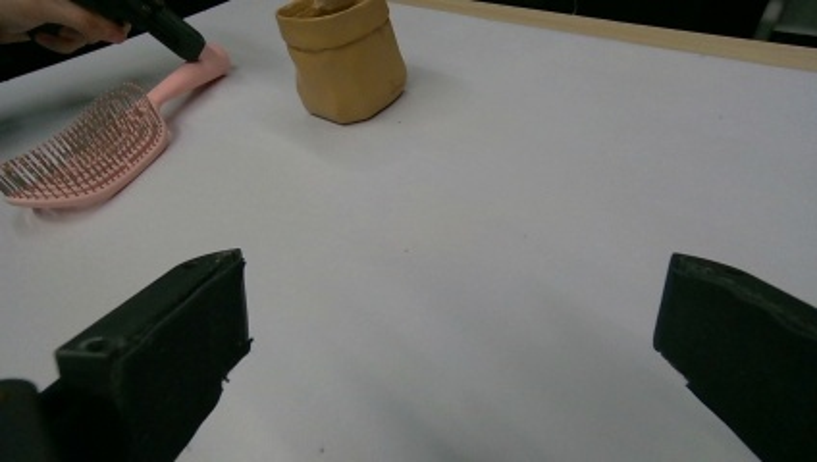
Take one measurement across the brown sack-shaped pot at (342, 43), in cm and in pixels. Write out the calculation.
True span: about 7.3 cm
Edges: (297, 70), (395, 40)
Apparent span = sqrt((395 - 297)^2 + (70 - 40)^2) = 102 px
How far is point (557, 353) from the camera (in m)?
0.167
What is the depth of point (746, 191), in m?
0.212
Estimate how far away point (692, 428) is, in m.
0.140
